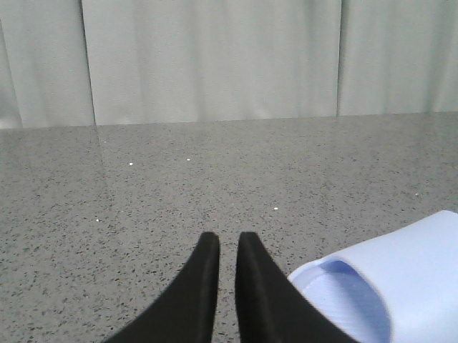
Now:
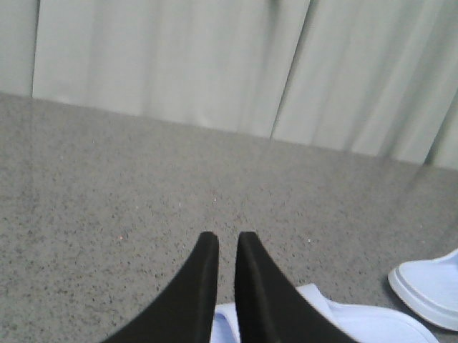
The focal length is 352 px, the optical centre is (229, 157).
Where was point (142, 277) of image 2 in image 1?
[232, 249]
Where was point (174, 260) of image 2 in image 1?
[264, 230]
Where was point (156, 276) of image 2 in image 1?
hidden
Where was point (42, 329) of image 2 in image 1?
[136, 309]
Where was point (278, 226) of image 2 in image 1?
[373, 186]
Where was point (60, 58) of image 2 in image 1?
[114, 81]
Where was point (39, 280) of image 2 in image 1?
[125, 265]
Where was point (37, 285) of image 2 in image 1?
[124, 269]
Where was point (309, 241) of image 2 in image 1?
[417, 194]
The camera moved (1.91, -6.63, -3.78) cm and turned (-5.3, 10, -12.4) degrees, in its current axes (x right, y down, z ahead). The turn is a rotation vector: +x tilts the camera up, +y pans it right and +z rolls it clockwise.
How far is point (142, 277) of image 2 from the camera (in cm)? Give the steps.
Match in image 1: (232, 249)
Lens distortion: small
With the camera's turn undone = (232, 249) rotated by (5.3, -10, 12.4) degrees = (155, 208)
Disparity in y = 208 - 277 = -69 px
Pixels from centre = 208 - 157 = 51 px
Depth = (focal length * move down - pixels from centre * move ahead) / disparity = (352 * (-6.63) - 51 * (-3.78)) / (-69) = (-2333.76 - (-192.78)) / (-69) = -2140.98 / (-69) = 31.0 cm
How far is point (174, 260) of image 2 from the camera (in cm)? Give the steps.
Match in image 1: (264, 230)
Lens distortion: small
With the camera's turn undone = (264, 230) rotated by (5.3, -10, 12.4) degrees = (190, 196)
Disparity in y = 196 - 260 = -64 px
Pixels from centre = 196 - 157 = 39 px
Depth = (focal length * move down - pixels from centre * move ahead) / disparity = (352 * (-6.63) - 39 * (-3.78)) / (-64) = (-2333.76 - (-147.42)) / (-64) = -2186.34 / (-64) = 34.2 cm
